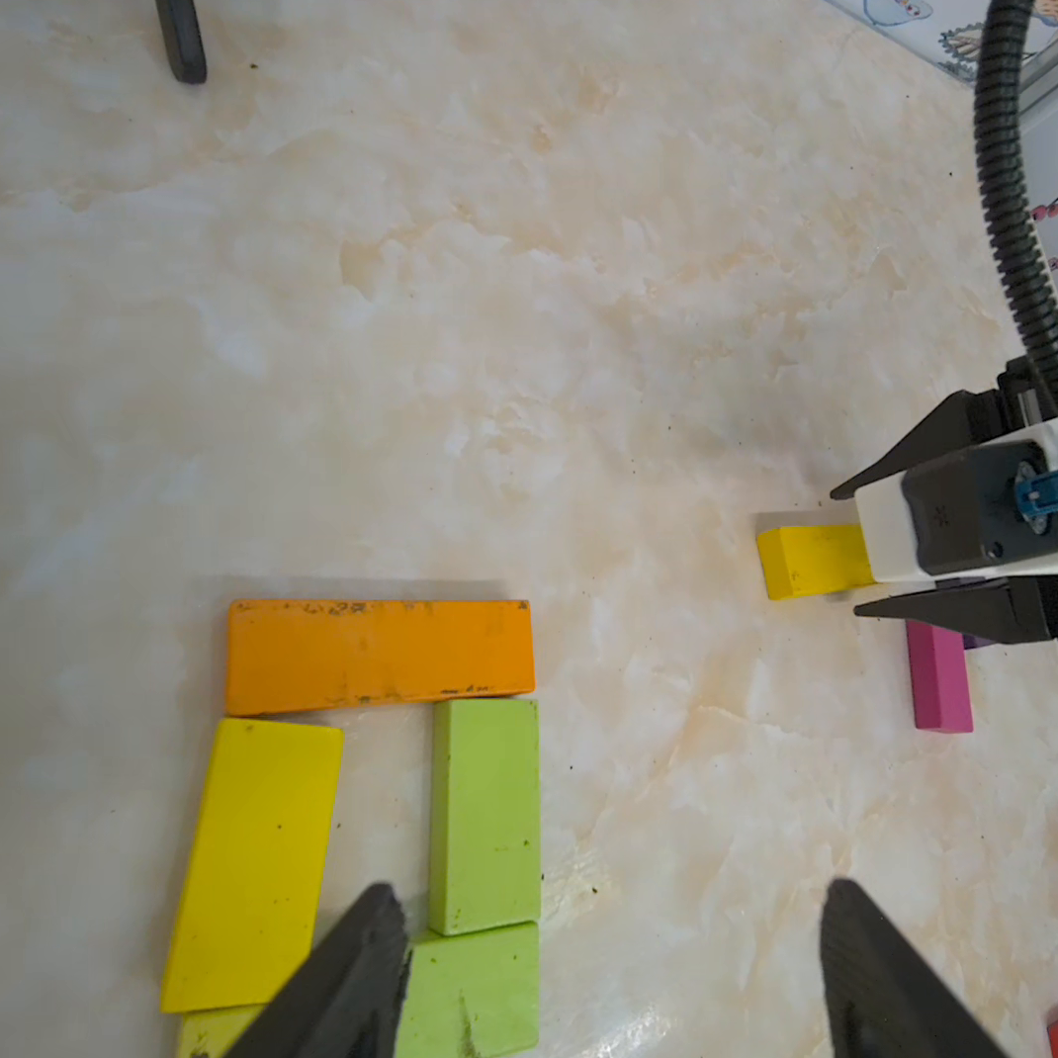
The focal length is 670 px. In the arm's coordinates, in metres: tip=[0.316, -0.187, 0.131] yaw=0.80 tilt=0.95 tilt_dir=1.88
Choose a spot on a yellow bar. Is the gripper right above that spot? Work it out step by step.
Yellow bar: at (253, 859)
Going straight down, the gripper lands at: (385, 859)
Error right in the image ~ -0.036 m
Error up in the image ~ 0.003 m
Image right, in the arm's axes = (cos(yaw), sin(yaw)) = (cos(0.80), sin(0.80)) = (0.697, 0.717)
Image up, in the arm's axes = (-sin(yaw), cos(yaw)) = (-0.717, 0.697)
Move = error right * image right + error up * image up = -0.036 * (0.697, 0.717) + 0.003 * (-0.717, 0.697) = (-0.027, -0.024) m
Goal = tip + move = (0.316, -0.187) + (-0.027, -0.024) = (0.289, -0.211) m
Length of the move = sqrt((-0.027)**2 + (-0.024)**2) = 0.036 m
Lined up (within 0.02 m)? 0.036 >= 0.02, so no
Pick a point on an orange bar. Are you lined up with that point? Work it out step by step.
Orange bar: at (380, 655)
Going straight down, the gripper lands at: (385, 859)
Error right in the image ~ -0.011 m
Error up in the image ~ 0.052 m
Image right, in the arm's axes = (cos(yaw), sin(yaw)) = (cos(0.80), sin(0.80)) = (0.697, 0.717)
Image up, in the arm's axes = (-sin(yaw), cos(yaw)) = (-0.717, 0.697)
Move = error right * image right + error up * image up = -0.011 * (0.697, 0.717) + 0.052 * (-0.717, 0.697) = (-0.045, 0.028) m
Goal = tip + move = (0.316, -0.187) + (-0.045, 0.028) = (0.271, -0.159) m
Length of the move = sqrt((-0.045)**2 + 0.028**2) = 0.053 m
Lined up (within 0.02 m)? 0.053 >= 0.02, so no
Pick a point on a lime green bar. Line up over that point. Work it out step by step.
Lime green bar: at (485, 817)
Going straight down, the gripper lands at: (385, 859)
Error right in the image ~ 0.023 m
Error up in the image ~ 0.010 m
Image right, in the arm's axes = (cos(yaw), sin(yaw)) = (cos(0.80), sin(0.80)) = (0.697, 0.717)
Image up, in the arm's axes = (-sin(yaw), cos(yaw)) = (-0.717, 0.697)
Move = error right * image right + error up * image up = 0.023 * (0.697, 0.717) + 0.010 * (-0.717, 0.697) = (0.009, 0.023) m
Goal = tip + move = (0.316, -0.187) + (0.009, 0.023) = (0.325, -0.164) m
Length of the move = sqrt(0.009**2 + 0.023**2) = 0.025 m
Already lined up (within 0.02 m)? 0.025 >= 0.02, so no
